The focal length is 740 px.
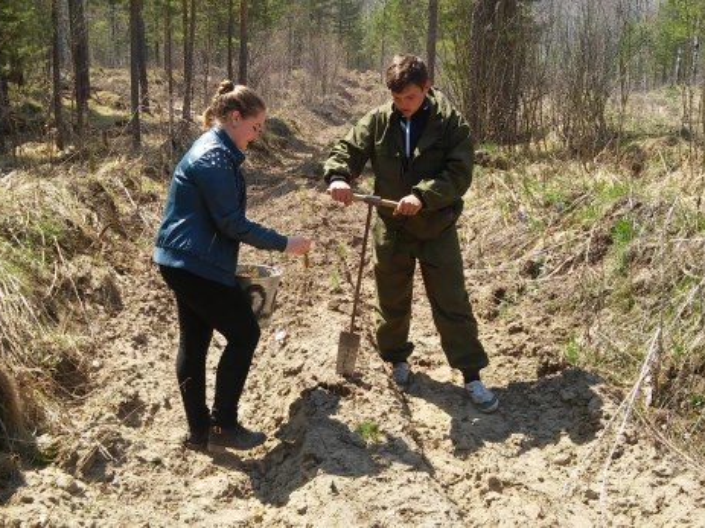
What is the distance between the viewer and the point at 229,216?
3.21m

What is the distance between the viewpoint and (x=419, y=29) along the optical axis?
1452 inches

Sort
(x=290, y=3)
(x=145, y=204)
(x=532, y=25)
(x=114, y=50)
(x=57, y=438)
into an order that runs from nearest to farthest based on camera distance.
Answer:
(x=57, y=438), (x=145, y=204), (x=532, y=25), (x=290, y=3), (x=114, y=50)

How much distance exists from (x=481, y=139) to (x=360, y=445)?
281 inches

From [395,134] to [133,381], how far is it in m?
2.08

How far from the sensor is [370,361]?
457cm

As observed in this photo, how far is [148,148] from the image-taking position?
1307cm

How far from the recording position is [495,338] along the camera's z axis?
5.09 meters

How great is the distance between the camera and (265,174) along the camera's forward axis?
13.3 metres

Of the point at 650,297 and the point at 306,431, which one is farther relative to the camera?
the point at 650,297

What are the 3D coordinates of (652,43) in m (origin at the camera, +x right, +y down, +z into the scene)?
(3.63, -2.68, 9.11)

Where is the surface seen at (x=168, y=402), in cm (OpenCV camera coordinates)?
(-105, 79, 418)

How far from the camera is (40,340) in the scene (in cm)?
428

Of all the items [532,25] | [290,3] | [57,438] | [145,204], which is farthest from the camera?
[290,3]

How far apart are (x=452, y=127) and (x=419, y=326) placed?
1919 millimetres

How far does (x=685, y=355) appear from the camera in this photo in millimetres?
3943

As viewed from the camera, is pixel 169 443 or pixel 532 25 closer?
pixel 169 443

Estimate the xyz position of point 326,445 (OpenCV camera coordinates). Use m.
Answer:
(-0.13, 0.87, 3.57)

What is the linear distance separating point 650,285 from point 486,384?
3.93 feet

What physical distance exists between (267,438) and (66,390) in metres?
1.17

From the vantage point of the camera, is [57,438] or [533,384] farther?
[533,384]

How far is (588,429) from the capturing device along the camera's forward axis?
3824 mm

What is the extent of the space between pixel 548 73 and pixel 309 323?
16.8 ft
